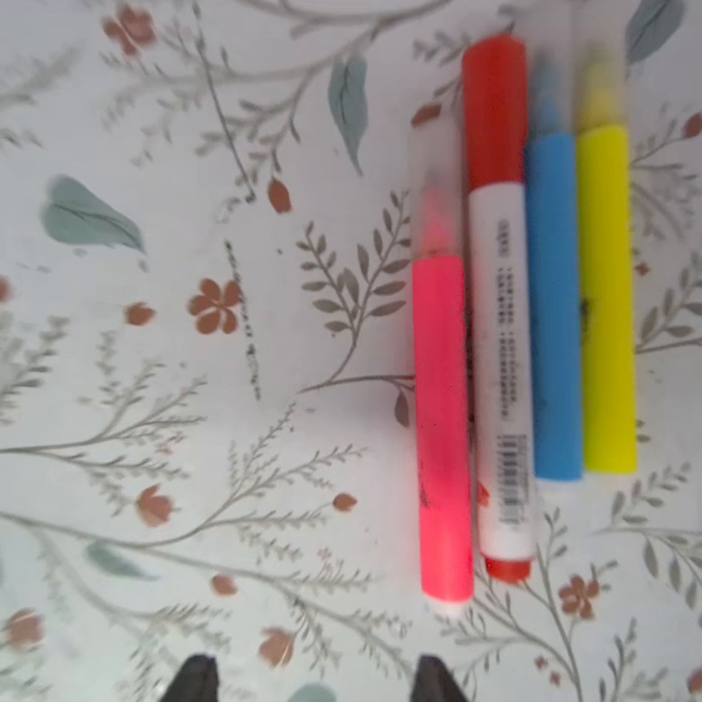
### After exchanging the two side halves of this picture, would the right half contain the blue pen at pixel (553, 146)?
No.

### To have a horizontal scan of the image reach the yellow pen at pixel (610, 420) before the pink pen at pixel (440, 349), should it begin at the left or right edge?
Right.

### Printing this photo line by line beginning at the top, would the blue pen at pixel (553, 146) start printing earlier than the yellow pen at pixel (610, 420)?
Yes.

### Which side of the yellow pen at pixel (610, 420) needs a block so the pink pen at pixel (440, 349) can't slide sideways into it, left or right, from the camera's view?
Left.

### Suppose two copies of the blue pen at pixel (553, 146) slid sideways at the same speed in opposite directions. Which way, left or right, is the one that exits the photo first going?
Right.

